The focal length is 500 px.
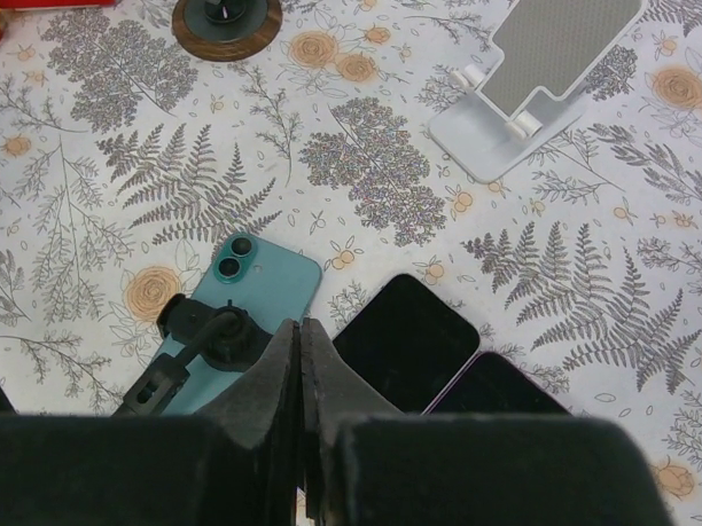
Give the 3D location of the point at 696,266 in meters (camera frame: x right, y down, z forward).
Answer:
(0.232, 0.002, 0.355)

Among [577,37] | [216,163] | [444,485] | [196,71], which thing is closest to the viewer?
[444,485]

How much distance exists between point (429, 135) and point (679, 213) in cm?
18.3

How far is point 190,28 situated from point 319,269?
0.797ft

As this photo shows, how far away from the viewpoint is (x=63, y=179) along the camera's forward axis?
0.36 m

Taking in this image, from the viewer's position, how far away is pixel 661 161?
0.39 meters

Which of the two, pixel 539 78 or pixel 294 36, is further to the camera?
pixel 294 36

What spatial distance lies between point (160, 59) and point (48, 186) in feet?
0.46

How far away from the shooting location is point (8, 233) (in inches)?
13.34

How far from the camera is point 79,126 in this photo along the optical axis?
37.4 cm

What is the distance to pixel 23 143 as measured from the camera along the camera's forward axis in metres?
0.37

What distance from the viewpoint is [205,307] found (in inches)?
11.49

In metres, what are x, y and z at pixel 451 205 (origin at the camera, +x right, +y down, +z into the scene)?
(0.070, -0.041, 0.363)

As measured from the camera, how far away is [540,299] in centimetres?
34.1

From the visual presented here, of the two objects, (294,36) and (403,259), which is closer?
(403,259)

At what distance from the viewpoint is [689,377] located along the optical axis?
327 millimetres

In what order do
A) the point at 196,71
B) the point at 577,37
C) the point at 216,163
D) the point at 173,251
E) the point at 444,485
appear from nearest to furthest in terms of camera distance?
1. the point at 444,485
2. the point at 577,37
3. the point at 173,251
4. the point at 216,163
5. the point at 196,71

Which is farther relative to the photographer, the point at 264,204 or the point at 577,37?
the point at 264,204

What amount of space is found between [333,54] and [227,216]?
0.17 m

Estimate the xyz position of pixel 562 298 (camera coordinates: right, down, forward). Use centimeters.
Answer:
(13.9, 2.4, 34.2)

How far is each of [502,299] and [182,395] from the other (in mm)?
215

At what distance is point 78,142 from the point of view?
1.209 feet

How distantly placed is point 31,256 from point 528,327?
1.135 feet
